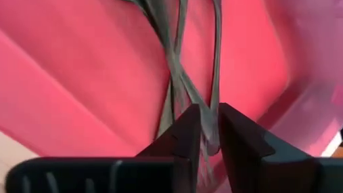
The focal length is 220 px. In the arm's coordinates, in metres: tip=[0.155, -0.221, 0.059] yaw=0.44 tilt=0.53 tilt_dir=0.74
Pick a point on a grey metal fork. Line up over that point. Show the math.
Grey metal fork: at (178, 65)
Going straight down, the gripper lands at: (162, 83)
Offset right in the image ≈ 0.011 m
Offset up in the image ≈ 0.014 m
Image right, in the arm's axes = (cos(yaw), sin(yaw)) = (cos(0.44), sin(0.44)) = (0.905, 0.426)
Image up, in the arm's axes = (-sin(yaw), cos(yaw)) = (-0.426, 0.905)
Move = offset right · image right + offset up · image up = 0.011 · (0.905, 0.426) + 0.014 · (-0.426, 0.905) = (0.004, 0.017) m
New position = tip + move = (0.155, -0.221) + (0.004, 0.017) = (0.159, -0.204) m
Length of the move = √(0.004² + 0.017²) = 0.017 m
Lined up before the move (within 0.02 m)? 0.017 < 0.02, so yes
